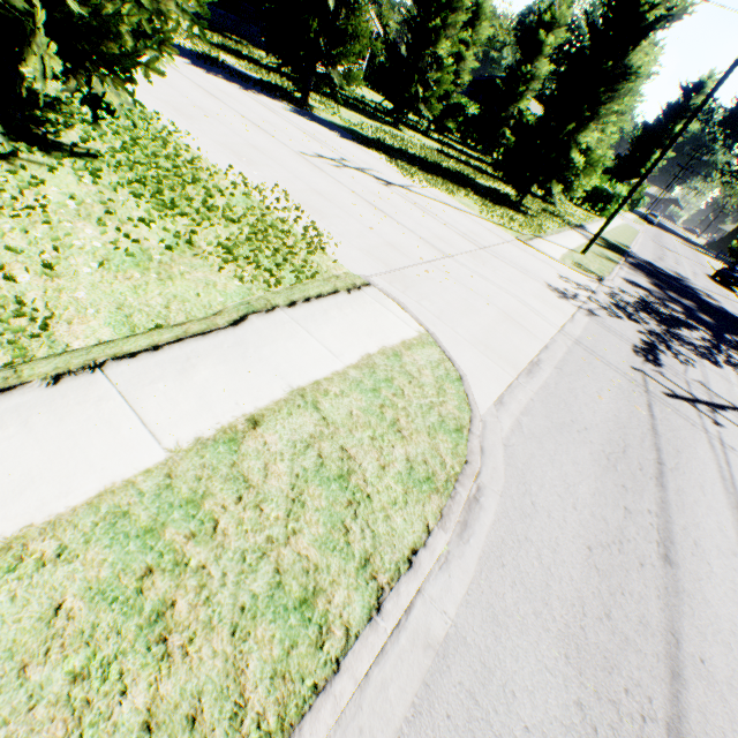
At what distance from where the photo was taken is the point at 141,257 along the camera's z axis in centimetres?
476

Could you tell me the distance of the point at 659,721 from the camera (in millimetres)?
2998

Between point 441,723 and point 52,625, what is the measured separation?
2448 millimetres

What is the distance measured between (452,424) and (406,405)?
63 centimetres

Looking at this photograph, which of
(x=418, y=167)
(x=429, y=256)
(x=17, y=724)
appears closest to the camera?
(x=17, y=724)

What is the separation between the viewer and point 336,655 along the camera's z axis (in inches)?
94.8

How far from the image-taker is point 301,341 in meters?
4.60

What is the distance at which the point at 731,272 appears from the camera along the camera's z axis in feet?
104

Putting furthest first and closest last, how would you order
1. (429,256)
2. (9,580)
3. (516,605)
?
(429,256) → (516,605) → (9,580)

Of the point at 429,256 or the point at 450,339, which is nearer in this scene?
the point at 450,339

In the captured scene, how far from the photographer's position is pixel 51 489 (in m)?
2.48

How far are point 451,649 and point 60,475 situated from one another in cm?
311

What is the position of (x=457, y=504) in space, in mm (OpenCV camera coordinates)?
(880, 1352, 3682)

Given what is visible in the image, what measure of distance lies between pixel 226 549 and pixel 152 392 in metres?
1.57

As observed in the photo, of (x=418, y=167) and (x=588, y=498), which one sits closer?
(x=588, y=498)

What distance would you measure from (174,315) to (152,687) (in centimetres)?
341

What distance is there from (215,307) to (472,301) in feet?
17.0

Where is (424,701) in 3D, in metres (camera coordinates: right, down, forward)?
(0.38, 2.26, 2.51)

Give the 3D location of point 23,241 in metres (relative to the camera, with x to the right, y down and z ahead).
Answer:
(-3.91, -1.44, 4.18)

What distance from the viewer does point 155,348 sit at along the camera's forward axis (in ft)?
12.0

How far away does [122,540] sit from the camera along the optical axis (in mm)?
2420

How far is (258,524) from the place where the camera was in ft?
9.26

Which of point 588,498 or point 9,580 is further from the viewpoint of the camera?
point 588,498
